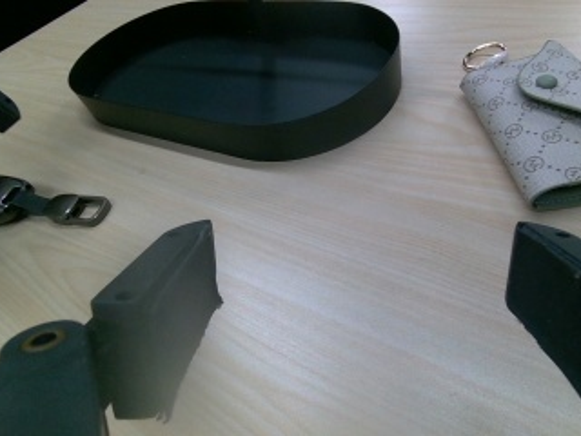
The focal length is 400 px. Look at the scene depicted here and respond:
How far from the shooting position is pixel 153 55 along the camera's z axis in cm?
40.5

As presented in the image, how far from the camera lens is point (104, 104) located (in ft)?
1.016

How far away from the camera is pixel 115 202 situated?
0.269 m

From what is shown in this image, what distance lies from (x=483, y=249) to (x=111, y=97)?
1.124 ft

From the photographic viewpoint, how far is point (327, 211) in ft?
0.706

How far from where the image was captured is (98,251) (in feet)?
0.799

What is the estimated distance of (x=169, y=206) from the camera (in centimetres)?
25.3

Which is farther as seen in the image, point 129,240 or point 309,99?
point 309,99

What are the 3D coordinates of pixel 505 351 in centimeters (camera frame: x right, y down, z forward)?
(8.3, 5.2, 14.5)

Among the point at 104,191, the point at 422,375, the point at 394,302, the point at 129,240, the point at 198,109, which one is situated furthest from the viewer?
the point at 198,109

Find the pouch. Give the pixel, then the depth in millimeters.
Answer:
(569, 128), 179 millimeters

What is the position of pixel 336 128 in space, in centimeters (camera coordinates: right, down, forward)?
(2.8, -5.4, 23.5)

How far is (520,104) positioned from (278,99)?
16.5 centimetres

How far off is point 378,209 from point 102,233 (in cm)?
16.9

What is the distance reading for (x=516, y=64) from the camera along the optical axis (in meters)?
0.221

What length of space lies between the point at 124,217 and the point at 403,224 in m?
0.173

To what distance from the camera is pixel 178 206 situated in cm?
25.1

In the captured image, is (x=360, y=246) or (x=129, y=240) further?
(x=129, y=240)
